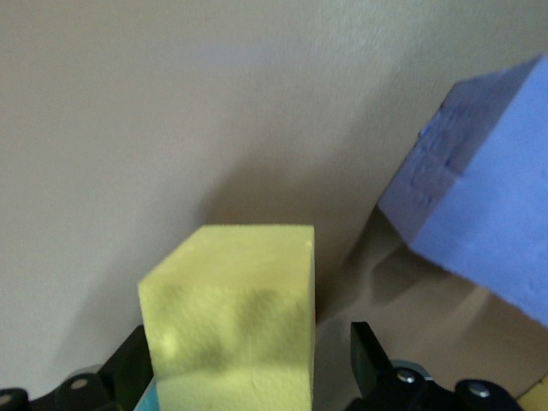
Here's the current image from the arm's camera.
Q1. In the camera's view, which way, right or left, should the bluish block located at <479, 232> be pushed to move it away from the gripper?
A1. right

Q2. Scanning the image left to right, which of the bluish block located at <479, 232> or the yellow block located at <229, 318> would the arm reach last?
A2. the bluish block

